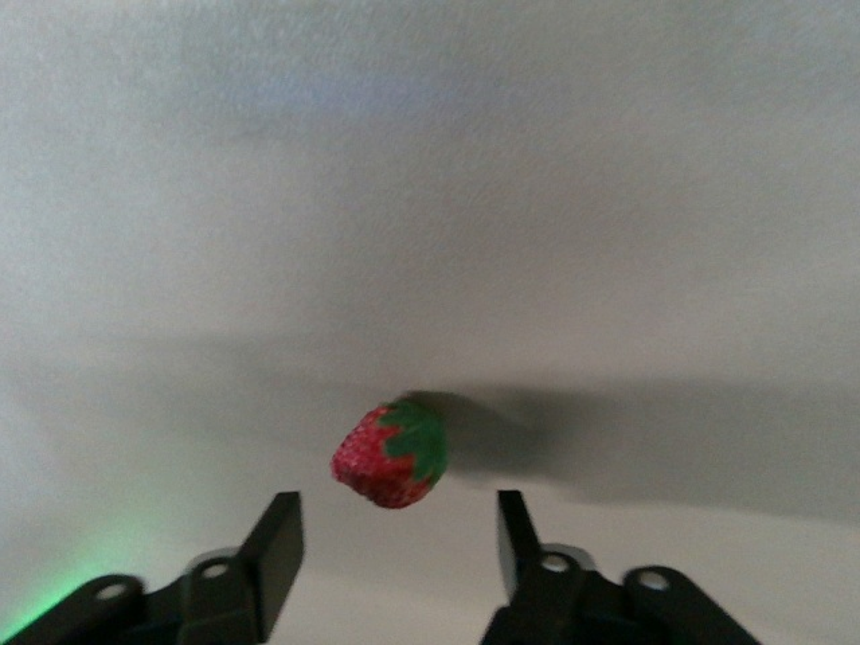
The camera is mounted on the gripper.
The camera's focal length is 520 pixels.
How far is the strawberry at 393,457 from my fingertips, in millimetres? 23 millimetres
